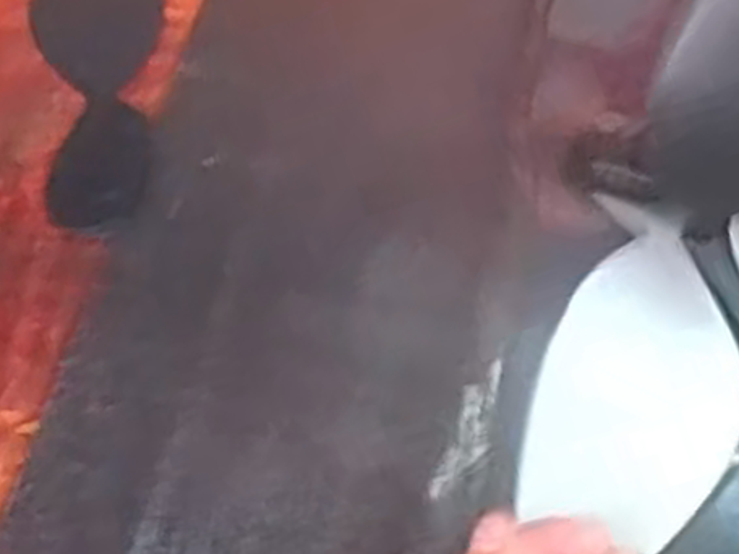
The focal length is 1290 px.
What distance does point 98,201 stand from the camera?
1.778 feet

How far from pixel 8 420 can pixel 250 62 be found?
0.645 feet

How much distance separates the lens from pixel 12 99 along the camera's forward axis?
574mm

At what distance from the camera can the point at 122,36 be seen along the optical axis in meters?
0.59

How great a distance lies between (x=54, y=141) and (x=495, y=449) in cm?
26.2

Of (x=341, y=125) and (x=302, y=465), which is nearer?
(x=302, y=465)

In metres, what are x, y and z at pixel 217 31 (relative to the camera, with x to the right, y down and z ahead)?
(-0.070, -0.112, 0.594)

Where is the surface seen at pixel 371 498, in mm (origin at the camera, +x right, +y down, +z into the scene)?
(1, 81, 471)

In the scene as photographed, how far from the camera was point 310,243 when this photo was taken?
530 millimetres

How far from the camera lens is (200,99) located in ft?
1.87

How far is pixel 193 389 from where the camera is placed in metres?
0.50

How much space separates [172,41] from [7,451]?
209 mm

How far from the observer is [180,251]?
528 mm

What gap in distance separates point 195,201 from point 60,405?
0.10m

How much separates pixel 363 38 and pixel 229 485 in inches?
8.59

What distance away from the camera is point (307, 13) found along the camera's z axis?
59.7 centimetres

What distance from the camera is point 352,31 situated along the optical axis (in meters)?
0.59

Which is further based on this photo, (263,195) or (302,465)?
(263,195)

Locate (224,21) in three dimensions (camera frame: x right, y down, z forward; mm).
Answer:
(-67, -117, 597)

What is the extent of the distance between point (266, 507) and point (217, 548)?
2.4 cm
